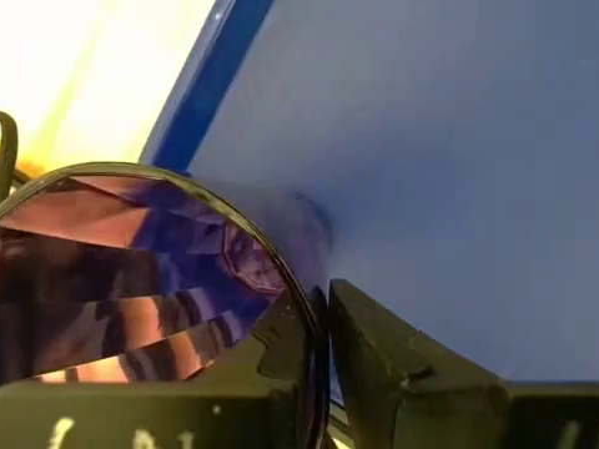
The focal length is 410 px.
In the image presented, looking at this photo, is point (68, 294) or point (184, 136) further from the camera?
point (184, 136)

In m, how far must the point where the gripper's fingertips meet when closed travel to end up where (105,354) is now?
0.075

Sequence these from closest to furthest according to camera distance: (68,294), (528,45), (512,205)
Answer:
(68,294) < (528,45) < (512,205)

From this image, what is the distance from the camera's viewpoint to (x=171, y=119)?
23.2 centimetres

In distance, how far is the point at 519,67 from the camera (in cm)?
21.8

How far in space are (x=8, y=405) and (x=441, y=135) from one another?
0.234 metres

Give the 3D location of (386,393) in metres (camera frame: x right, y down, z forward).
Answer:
(0.013, 0.026, 0.063)

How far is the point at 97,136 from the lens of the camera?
0.846 feet

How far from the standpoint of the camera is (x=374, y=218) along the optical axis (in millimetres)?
248

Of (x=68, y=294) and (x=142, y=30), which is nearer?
(x=68, y=294)

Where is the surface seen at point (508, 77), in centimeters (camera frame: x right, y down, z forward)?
(11.1, -7.8, 22.0)

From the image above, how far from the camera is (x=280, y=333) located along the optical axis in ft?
0.234

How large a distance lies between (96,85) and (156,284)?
0.169m

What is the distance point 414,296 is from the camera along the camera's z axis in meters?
0.256

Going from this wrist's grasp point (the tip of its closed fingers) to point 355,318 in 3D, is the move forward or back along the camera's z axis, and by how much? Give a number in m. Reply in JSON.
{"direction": "back", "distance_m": 0.031}

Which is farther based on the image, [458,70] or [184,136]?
[184,136]

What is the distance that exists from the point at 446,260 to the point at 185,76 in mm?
187

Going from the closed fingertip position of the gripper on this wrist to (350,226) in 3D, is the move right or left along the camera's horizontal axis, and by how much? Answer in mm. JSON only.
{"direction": "right", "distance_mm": 26}

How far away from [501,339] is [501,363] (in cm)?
1.7

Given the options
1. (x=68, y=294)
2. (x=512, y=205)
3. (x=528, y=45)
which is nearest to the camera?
(x=68, y=294)

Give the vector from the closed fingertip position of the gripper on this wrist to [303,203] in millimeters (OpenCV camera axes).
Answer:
(-2, -33, 139)

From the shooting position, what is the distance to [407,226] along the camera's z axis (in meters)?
0.247

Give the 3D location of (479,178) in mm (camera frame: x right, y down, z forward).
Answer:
(102, -26, 235)

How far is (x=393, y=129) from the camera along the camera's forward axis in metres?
0.235

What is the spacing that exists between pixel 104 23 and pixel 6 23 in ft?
0.222

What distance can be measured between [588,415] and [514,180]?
222mm

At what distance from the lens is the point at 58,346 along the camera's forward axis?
122mm
